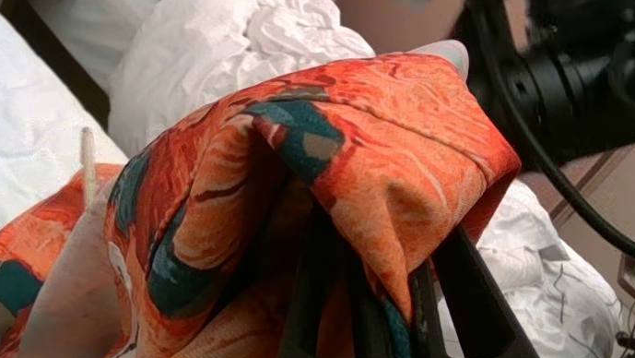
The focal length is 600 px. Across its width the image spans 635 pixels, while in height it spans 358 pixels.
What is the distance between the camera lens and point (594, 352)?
48.97 inches

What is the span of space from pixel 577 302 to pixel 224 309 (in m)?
1.416

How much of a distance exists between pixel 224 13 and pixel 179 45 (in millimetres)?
148

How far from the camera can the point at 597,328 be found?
52.18 inches

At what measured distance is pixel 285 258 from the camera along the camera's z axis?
121 millimetres

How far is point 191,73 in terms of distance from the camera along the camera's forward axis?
1289mm

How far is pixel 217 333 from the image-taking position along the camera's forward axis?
114mm

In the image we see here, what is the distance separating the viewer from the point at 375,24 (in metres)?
2.587

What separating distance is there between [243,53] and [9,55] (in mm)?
548

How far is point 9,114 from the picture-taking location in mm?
730

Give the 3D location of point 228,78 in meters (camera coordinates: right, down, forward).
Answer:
(-0.188, -0.210, 1.276)

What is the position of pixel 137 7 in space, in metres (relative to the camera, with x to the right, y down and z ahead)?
(-0.440, -0.418, 1.491)

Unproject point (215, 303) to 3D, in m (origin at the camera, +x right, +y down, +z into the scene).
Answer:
(-0.020, 0.024, 0.117)

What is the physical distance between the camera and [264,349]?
0.112 meters

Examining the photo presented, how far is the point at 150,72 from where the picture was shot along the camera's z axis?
1316 millimetres

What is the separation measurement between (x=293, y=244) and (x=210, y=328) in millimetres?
23
